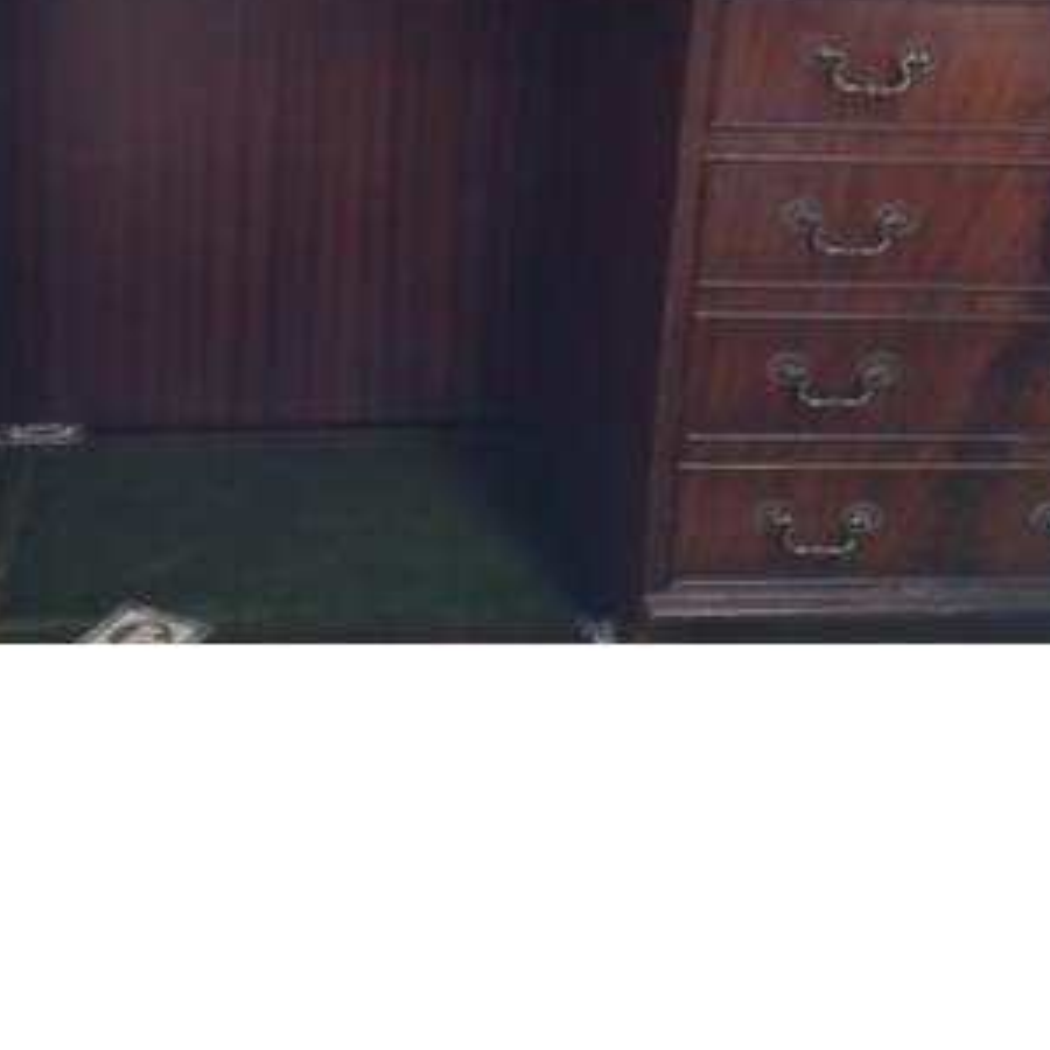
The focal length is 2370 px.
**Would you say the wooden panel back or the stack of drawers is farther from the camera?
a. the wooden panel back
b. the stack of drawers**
a.

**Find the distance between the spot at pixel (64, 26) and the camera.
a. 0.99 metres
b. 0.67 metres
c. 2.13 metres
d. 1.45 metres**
c.

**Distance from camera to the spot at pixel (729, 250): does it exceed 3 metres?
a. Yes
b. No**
b.

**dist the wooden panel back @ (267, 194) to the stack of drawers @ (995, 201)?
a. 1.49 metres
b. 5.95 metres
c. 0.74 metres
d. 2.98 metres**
c.

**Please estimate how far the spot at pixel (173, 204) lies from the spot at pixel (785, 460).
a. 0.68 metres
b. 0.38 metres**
a.

